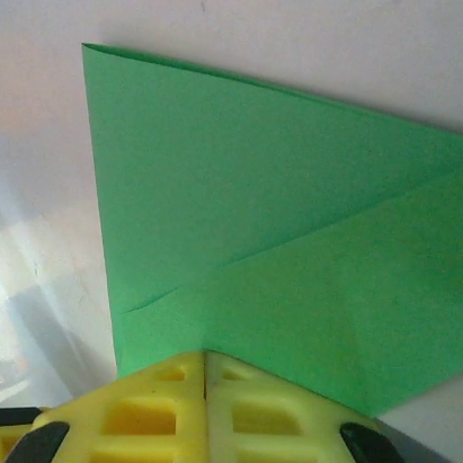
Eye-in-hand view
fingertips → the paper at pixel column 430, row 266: 2.2 in
